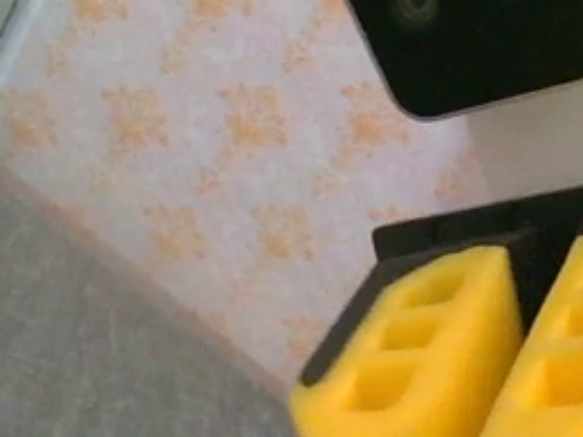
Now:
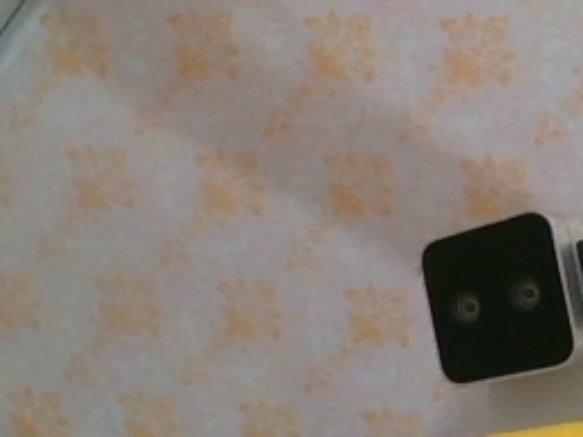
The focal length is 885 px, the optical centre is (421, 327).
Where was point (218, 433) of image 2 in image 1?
[350, 242]
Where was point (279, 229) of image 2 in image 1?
hidden
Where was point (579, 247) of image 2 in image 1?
moved
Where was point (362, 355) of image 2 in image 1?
hidden
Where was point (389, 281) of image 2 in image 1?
hidden
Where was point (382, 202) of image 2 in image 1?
out of view
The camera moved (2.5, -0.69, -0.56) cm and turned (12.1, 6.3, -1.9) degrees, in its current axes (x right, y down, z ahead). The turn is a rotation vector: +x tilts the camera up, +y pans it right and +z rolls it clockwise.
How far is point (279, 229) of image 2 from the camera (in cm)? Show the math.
Match in image 1: hidden, so can't triangulate
Depth ≈ 63.0 cm
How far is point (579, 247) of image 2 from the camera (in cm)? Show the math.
Match in image 1: it moved, so can't triangulate
Depth ≈ 23.5 cm
